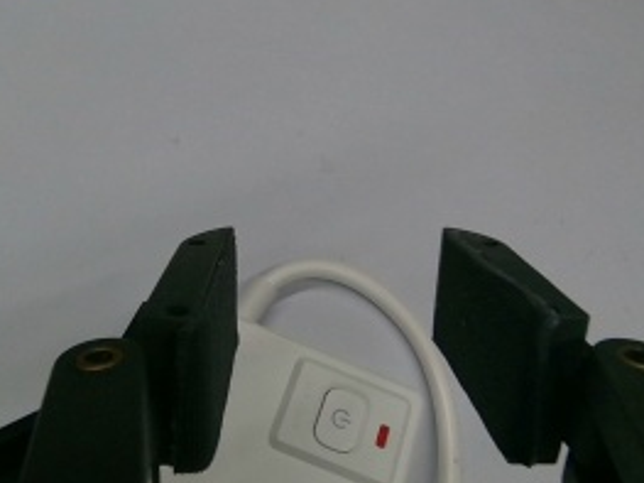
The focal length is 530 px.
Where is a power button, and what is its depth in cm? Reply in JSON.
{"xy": [341, 413], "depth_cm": 16.1}
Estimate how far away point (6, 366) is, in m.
0.17
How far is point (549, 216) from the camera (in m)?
0.24
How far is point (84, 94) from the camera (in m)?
0.22
